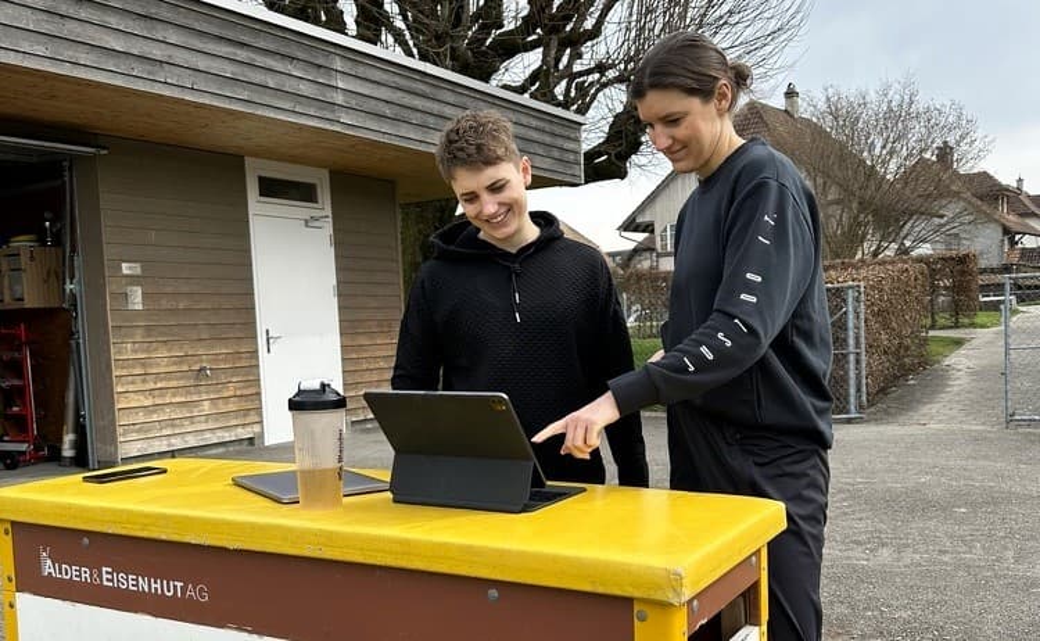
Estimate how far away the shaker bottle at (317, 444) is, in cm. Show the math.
Edge pixels: (317, 381), (317, 508)
Physical span ~ 24.6 cm
Span in pixels = 508 - 381 = 127 px
Focal length ~ 880 px
Depth = focal length * physical span / span in pixels = 880 * 24.6 / 127 = 170.5 cm
